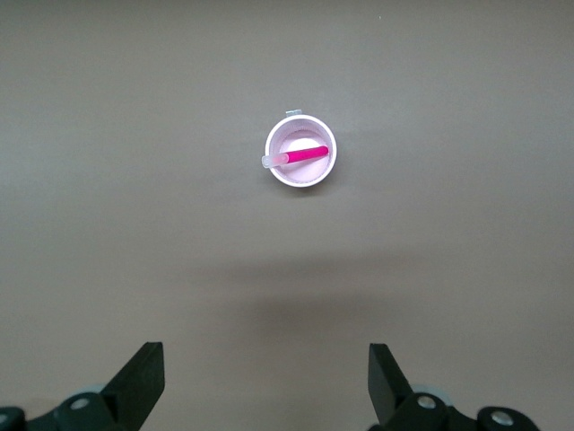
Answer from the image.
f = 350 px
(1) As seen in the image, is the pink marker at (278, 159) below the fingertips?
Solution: No
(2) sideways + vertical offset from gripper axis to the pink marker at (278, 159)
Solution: Left: 0.2 in, up: 4.5 in
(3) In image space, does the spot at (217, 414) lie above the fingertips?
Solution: No
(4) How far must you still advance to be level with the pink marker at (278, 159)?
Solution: Approximately 11.2 in
